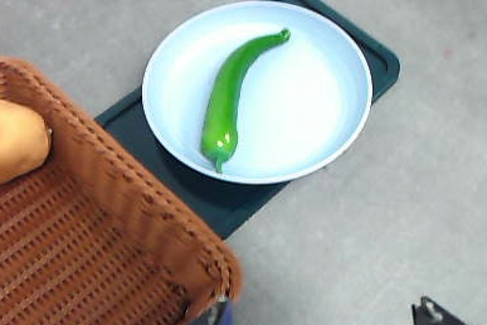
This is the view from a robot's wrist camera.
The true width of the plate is 20.4 cm.
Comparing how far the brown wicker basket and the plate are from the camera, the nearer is the brown wicker basket.
